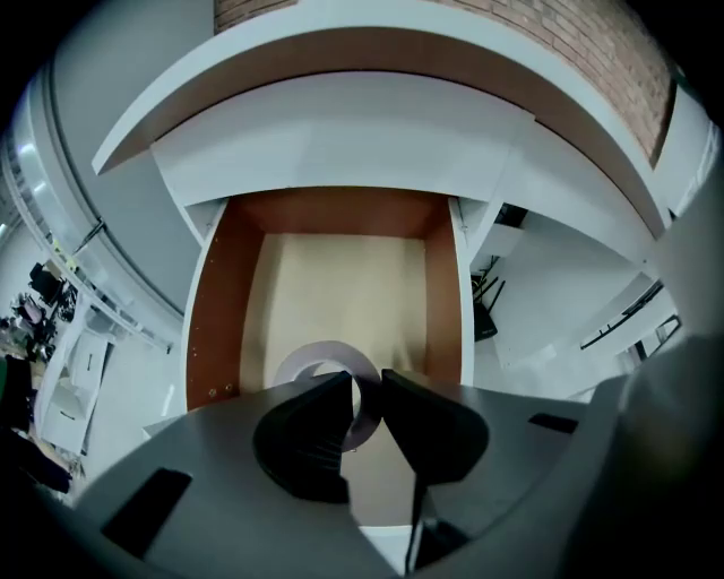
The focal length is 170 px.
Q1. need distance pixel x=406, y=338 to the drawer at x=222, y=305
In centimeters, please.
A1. 24.1 centimeters

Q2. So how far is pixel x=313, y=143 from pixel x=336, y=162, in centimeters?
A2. 1.9 centimeters

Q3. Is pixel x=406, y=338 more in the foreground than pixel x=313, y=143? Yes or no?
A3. no

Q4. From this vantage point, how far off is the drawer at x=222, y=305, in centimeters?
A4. 17.8 centimeters

